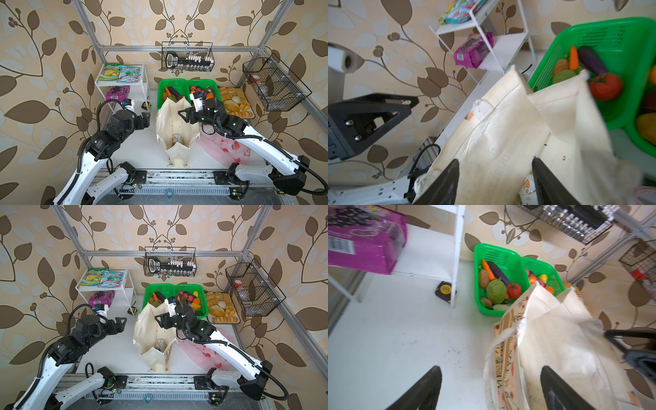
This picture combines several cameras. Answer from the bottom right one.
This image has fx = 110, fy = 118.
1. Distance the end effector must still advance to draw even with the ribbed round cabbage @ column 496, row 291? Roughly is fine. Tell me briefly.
Around 385 mm to go.
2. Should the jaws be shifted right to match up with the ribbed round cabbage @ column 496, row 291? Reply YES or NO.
YES
